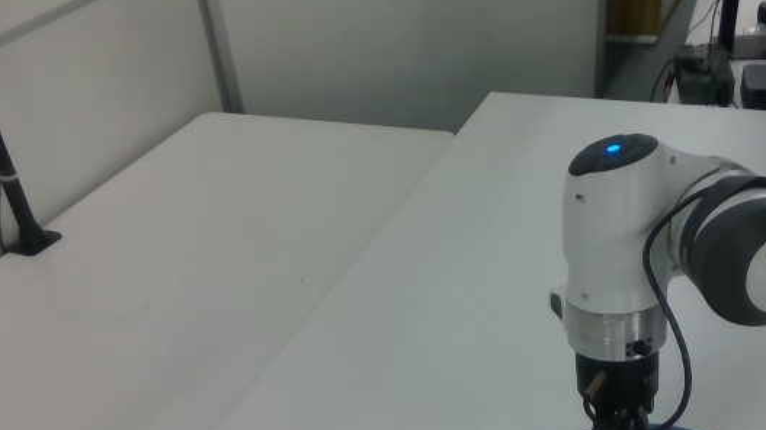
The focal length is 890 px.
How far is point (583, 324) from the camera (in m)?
0.758
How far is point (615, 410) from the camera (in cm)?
79.2
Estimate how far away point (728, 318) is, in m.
0.684
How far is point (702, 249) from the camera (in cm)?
66.9
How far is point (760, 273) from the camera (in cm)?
63.9
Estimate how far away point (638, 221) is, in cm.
69.9
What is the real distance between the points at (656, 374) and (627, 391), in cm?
3.5
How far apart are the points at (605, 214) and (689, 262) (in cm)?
7.7
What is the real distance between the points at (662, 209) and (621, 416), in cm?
20.2
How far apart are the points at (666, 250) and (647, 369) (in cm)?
10.9
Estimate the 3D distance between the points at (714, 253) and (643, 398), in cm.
18.1
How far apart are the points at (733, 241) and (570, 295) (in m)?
0.158
